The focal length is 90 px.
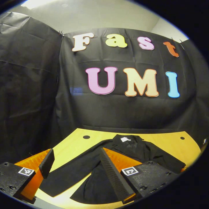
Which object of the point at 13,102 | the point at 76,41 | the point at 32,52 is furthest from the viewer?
the point at 76,41

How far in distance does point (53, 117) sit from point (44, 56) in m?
0.697

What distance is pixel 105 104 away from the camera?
0.828 metres

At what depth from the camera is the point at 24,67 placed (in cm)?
40.1

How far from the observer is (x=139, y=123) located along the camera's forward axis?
0.792 meters

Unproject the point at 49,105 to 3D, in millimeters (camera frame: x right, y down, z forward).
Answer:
(-501, 7, 734)

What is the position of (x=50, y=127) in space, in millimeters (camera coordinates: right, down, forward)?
(-502, 250, 738)

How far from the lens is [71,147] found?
0.437 metres

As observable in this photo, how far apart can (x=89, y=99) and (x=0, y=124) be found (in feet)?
2.472

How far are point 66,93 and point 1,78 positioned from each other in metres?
0.664

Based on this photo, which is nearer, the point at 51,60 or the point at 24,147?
the point at 24,147

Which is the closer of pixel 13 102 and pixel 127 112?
pixel 13 102

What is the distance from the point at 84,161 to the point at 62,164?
10.1cm

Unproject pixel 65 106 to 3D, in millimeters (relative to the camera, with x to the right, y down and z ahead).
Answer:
(-410, 19, 898)

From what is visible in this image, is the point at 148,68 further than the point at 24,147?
Yes

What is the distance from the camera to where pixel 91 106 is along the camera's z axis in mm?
848

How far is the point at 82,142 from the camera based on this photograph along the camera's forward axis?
1.617ft

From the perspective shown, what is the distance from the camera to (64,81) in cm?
88.4

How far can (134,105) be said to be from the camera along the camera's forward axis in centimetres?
79.3

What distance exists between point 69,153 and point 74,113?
555 mm

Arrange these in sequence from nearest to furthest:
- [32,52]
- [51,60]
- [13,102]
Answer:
[13,102] < [32,52] < [51,60]

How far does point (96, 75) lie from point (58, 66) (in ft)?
1.603

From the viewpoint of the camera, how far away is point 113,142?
521 mm
